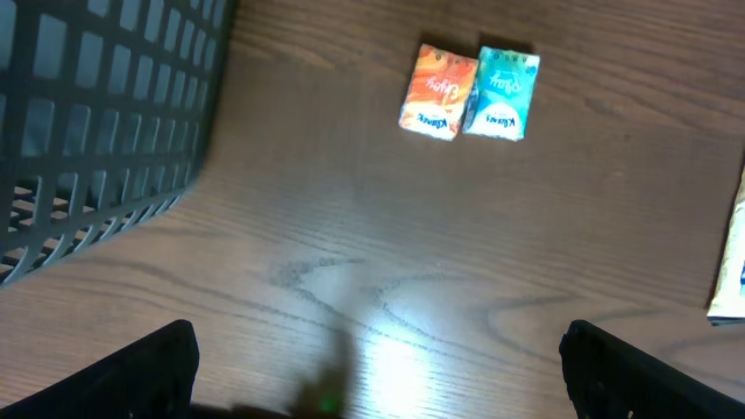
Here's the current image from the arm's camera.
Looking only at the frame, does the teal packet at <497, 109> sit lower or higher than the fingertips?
Higher.

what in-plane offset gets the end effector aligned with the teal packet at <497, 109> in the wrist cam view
11cm right, 1cm up.

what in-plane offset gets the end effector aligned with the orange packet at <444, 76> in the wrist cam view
6cm right, 3cm up.

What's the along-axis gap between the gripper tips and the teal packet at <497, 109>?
26cm.

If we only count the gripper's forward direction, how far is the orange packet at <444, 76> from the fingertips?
28cm.

